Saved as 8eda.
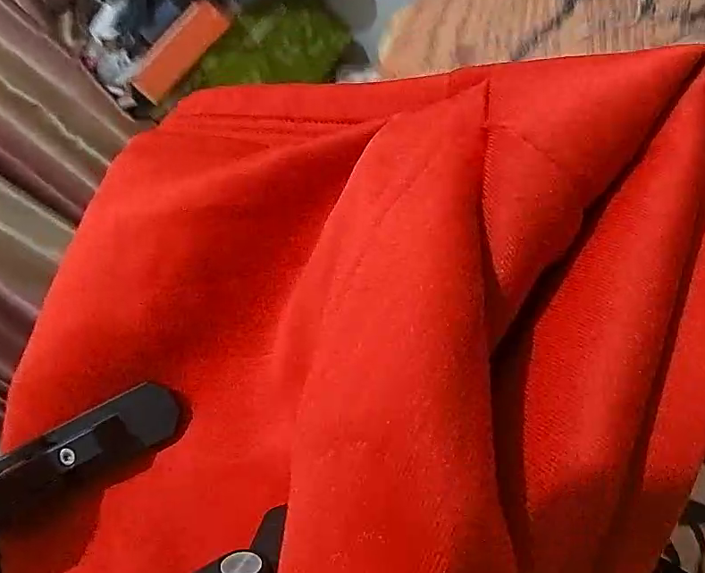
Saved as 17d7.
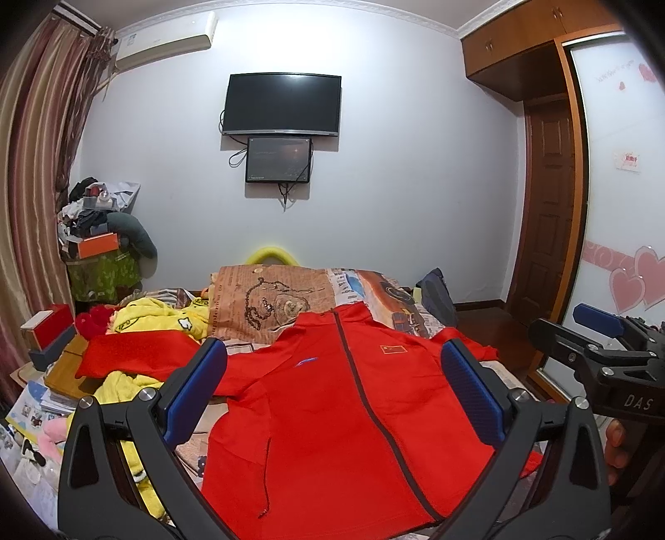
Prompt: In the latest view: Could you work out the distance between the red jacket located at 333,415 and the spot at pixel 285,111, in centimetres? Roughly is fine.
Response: 155

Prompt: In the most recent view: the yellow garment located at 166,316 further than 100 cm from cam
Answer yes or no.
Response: no

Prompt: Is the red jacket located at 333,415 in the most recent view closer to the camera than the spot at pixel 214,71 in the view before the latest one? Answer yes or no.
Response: yes

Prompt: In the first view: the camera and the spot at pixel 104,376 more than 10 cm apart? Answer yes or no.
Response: yes

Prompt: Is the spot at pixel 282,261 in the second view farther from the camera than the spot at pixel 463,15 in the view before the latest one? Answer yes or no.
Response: yes

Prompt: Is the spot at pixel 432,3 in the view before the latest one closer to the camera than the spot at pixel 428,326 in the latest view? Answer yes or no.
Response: yes

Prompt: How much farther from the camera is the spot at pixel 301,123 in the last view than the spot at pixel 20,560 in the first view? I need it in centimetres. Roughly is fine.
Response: 120

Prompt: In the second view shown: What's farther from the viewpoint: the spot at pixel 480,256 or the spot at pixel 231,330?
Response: spot at pixel 480,256

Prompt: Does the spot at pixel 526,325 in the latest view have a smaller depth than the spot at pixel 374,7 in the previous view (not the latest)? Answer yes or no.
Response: no

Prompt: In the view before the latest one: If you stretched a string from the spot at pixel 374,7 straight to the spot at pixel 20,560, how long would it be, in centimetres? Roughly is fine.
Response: 158

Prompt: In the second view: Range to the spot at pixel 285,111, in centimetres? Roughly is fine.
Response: 132

